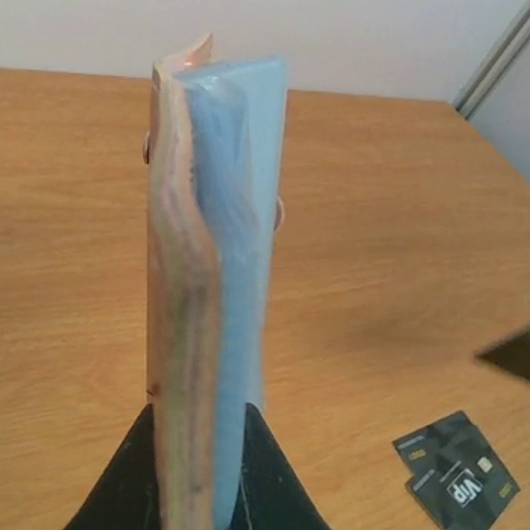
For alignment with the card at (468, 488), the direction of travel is right.
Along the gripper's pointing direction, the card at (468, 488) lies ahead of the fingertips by 9 in.
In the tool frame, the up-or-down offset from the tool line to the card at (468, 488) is 11 in down.
